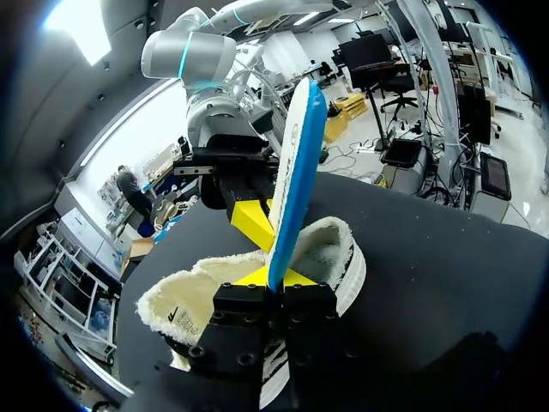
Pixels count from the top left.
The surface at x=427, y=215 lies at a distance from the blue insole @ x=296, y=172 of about 18.2 cm.
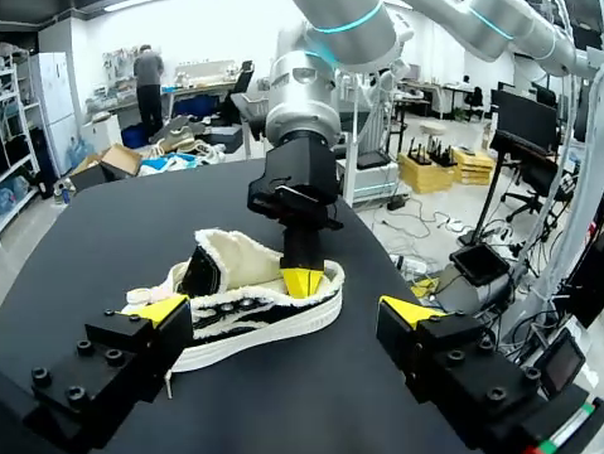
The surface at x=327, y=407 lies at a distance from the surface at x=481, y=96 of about 684.9 cm.
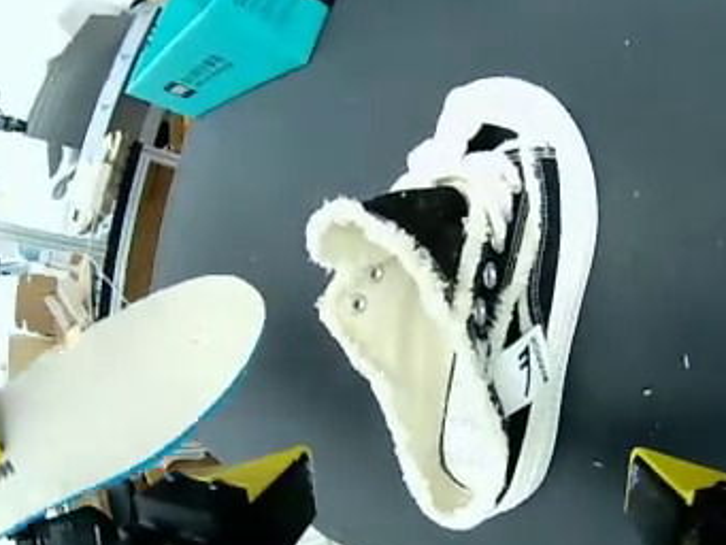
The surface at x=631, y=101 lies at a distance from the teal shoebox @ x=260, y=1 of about 39.9 cm.
